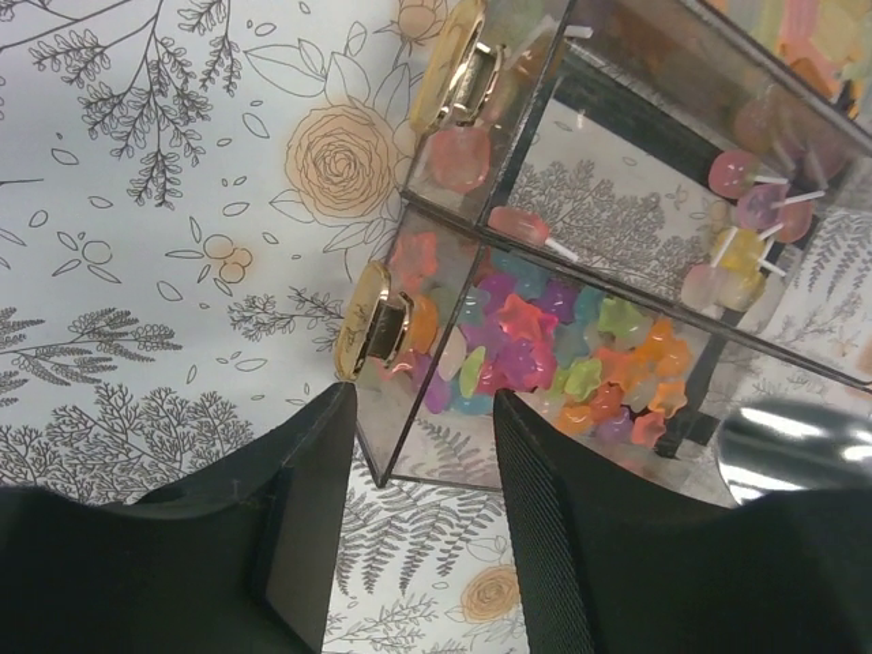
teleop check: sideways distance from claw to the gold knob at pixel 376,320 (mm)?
14 left
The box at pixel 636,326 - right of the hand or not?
Yep
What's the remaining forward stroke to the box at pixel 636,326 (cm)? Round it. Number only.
8
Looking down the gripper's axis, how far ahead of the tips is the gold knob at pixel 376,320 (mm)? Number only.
30
